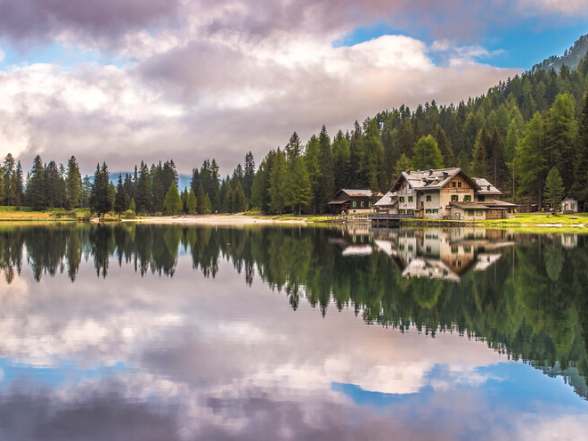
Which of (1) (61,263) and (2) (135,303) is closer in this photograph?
(2) (135,303)

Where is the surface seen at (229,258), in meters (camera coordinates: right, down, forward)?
(-4.59, 2.71, 36.66)

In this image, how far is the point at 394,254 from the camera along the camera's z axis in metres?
38.3

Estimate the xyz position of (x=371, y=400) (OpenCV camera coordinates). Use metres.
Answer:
(1.43, 3.38, 10.01)

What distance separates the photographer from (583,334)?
15.0m

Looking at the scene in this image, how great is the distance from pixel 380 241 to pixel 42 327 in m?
39.0

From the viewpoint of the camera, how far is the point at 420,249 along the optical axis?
4239cm

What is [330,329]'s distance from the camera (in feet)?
50.9

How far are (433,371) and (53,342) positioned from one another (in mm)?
9672

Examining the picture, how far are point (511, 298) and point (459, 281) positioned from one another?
15.1 ft

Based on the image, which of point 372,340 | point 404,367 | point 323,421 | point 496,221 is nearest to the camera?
point 323,421

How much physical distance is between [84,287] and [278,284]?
9032 millimetres

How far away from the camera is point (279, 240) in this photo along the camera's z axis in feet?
175

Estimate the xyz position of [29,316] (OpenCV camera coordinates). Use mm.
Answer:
(-8875, 3242, 16821)

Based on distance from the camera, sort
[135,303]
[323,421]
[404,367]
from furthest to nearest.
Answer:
[135,303]
[404,367]
[323,421]

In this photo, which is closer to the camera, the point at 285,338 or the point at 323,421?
the point at 323,421

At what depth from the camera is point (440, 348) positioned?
1373 centimetres

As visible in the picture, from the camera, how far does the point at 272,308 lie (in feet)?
61.7

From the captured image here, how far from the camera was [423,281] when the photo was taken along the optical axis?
2481cm

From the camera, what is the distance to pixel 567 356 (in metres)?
13.1

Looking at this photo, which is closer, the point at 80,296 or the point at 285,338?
the point at 285,338

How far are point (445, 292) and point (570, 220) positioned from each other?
59273mm

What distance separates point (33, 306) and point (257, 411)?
42.8ft
